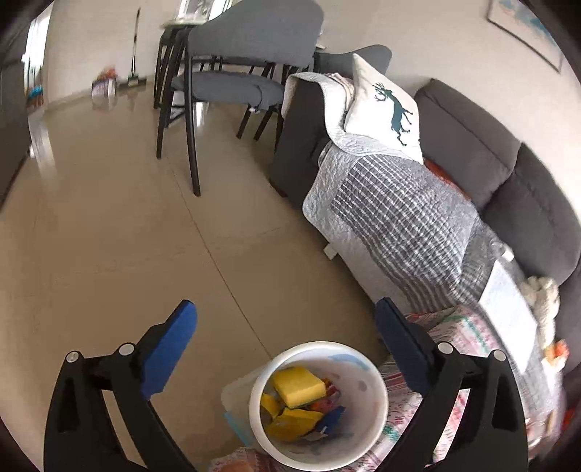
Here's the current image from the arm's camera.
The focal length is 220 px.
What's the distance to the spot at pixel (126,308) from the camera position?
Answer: 0.491 m.
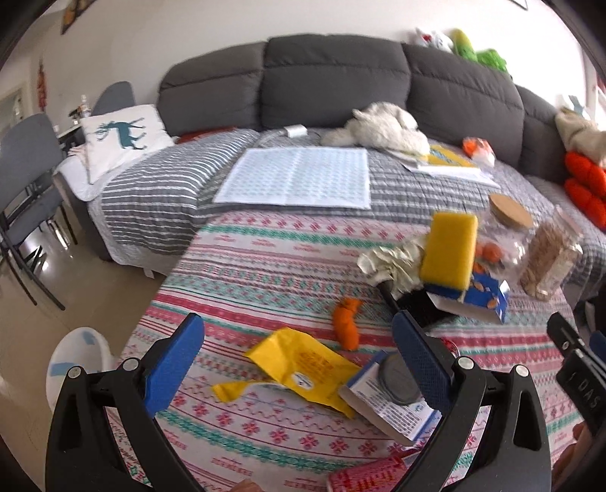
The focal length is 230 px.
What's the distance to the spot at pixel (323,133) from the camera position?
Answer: 0.703 m.
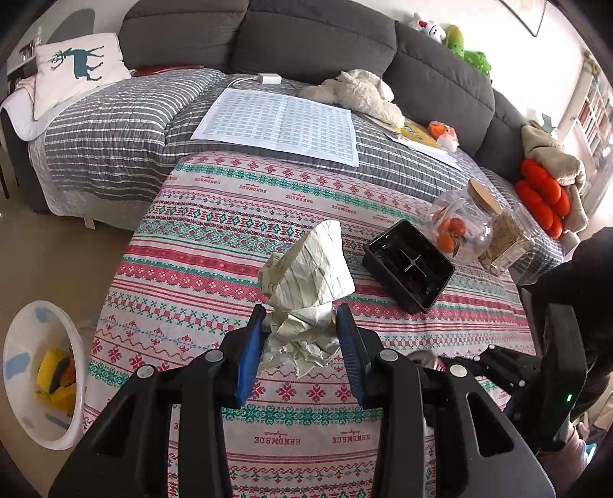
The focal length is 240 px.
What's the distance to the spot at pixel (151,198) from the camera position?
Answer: 0.433 m.
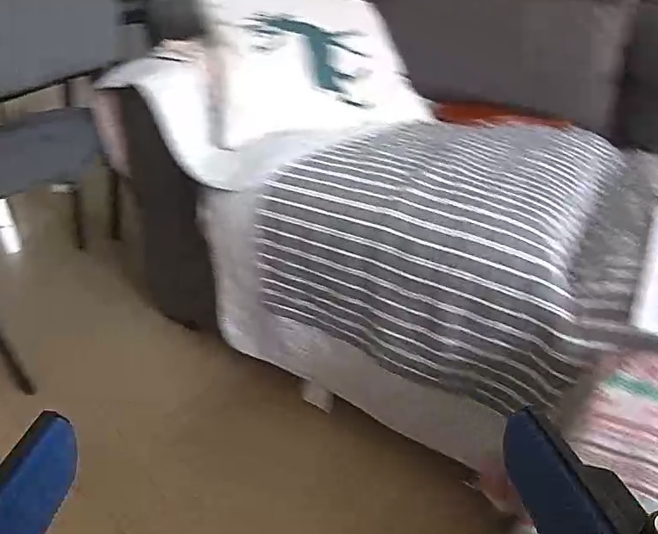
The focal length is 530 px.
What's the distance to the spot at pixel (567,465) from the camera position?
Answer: 0.087 m.
